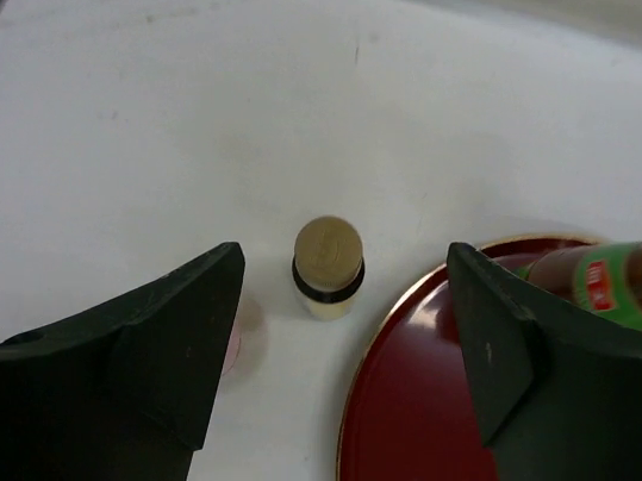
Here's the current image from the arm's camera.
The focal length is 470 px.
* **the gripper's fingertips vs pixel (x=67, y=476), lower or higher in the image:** Higher.
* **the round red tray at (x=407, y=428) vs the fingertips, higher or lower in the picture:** Lower.
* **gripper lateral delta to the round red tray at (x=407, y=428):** Right 38 mm.
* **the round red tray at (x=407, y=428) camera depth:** 309 mm.
